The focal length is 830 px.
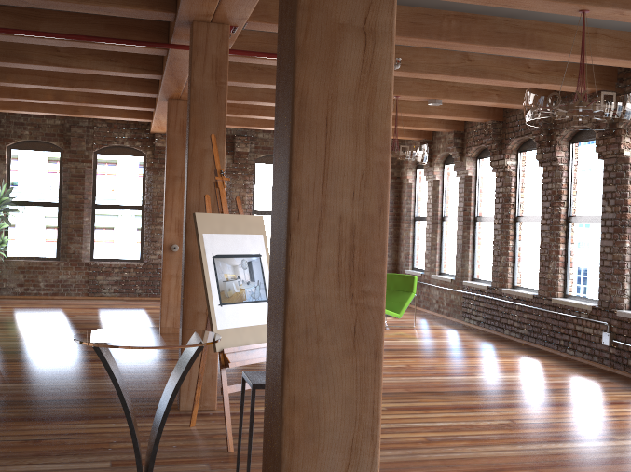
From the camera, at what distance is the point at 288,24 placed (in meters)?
2.37

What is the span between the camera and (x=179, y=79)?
9.36 metres

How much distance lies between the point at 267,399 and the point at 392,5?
122 centimetres

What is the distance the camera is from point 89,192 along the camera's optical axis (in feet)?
50.5

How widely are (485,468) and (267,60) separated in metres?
4.67

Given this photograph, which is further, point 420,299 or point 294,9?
point 420,299

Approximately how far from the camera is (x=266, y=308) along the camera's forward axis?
5998 mm

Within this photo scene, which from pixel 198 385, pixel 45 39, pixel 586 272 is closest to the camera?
pixel 198 385

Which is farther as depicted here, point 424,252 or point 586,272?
point 424,252

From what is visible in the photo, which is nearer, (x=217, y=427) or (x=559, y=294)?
(x=217, y=427)

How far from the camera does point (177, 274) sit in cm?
1093

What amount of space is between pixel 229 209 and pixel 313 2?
13738 millimetres

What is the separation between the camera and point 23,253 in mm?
15291

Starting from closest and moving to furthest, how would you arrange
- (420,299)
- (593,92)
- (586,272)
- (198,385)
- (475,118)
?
1. (593,92)
2. (198,385)
3. (586,272)
4. (475,118)
5. (420,299)

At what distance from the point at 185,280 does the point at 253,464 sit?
1.86 m

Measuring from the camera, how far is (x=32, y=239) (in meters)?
15.3

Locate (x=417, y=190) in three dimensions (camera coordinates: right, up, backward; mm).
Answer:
(1995, 896, -16102)

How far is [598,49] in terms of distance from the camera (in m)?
7.33

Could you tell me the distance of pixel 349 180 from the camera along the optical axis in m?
2.32

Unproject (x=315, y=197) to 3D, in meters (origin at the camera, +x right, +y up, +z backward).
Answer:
(0.00, 0.11, -2.30)

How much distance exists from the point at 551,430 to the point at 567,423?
0.33 m

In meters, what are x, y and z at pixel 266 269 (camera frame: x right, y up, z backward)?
(-0.36, -0.25, -6.10)

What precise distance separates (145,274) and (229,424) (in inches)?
411
